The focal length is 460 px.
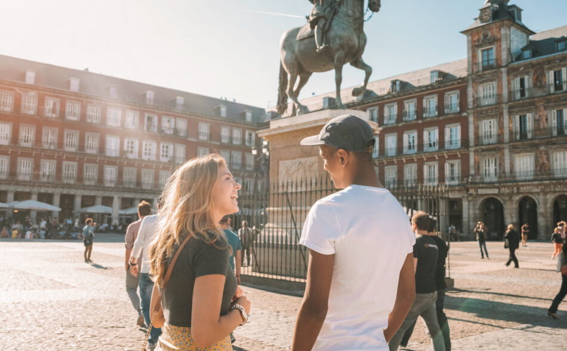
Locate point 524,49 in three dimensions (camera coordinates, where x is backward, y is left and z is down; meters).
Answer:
(-35.75, -18.59, -9.72)

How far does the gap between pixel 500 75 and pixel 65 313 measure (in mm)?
36690

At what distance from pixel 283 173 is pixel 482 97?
106 feet

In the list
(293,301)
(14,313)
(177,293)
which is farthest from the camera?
(293,301)

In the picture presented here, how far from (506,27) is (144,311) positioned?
3804cm

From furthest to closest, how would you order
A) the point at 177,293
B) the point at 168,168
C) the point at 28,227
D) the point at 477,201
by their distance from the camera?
the point at 168,168
the point at 477,201
the point at 28,227
the point at 177,293

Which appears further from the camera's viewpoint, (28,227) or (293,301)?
(28,227)

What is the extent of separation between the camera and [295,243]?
8.68m

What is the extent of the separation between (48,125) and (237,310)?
45.9 metres

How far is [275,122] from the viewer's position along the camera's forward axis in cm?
961

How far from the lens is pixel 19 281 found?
942 cm

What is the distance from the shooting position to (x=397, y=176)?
42719mm

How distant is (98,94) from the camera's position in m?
45.1

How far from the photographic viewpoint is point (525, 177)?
34312 millimetres

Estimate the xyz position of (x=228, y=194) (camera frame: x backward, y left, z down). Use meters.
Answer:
(-2.06, 0.25, 0.08)

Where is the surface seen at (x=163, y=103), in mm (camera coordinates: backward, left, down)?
(-50031, 12925, -7800)

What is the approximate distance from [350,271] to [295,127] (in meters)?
7.47

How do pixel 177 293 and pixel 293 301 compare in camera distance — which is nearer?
pixel 177 293

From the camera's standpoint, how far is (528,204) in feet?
113

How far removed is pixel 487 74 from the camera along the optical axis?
120 feet

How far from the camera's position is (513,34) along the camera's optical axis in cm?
3609

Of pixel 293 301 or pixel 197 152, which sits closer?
pixel 293 301

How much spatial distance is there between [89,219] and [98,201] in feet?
103
